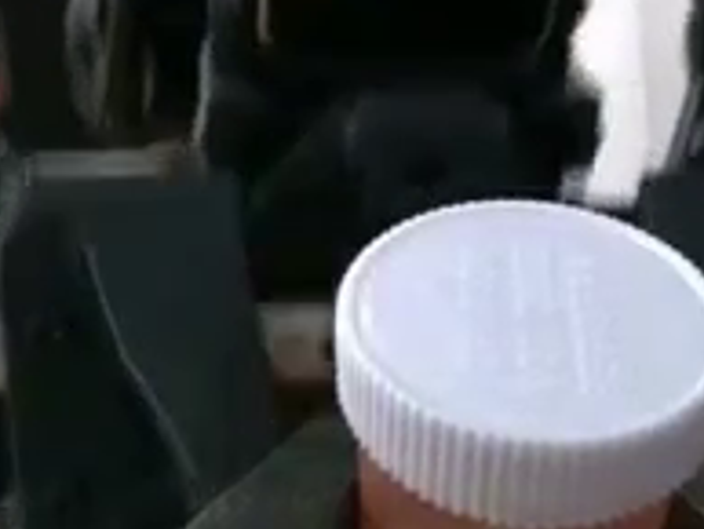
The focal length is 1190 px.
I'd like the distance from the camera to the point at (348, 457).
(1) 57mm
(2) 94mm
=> (2)
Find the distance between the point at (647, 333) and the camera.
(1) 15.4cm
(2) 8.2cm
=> (2)
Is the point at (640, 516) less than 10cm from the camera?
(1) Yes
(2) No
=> (1)
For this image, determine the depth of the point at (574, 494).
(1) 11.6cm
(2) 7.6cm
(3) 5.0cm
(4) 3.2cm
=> (2)
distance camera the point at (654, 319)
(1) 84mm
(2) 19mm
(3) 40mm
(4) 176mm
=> (1)
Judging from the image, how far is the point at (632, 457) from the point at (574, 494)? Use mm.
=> 4mm.
